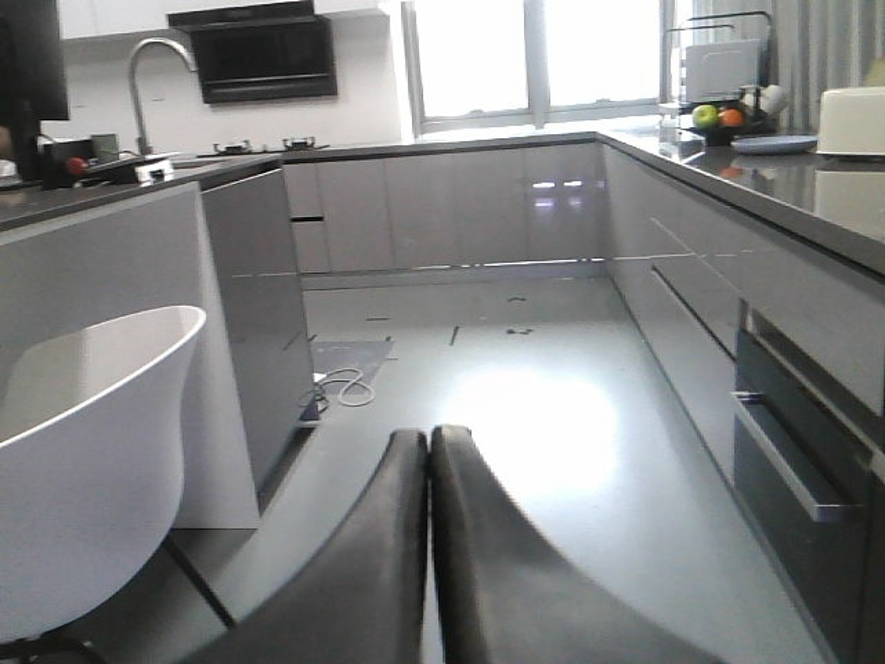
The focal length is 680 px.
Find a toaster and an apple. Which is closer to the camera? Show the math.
Toaster: pixel (852, 111), depth: about 148.1 cm
Apple: pixel (705, 116), depth: about 218.7 cm
Depths: 148.1 < 218.7
Closer to the camera: toaster
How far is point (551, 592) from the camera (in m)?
0.069
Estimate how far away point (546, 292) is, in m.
3.687
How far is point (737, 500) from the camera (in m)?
1.663
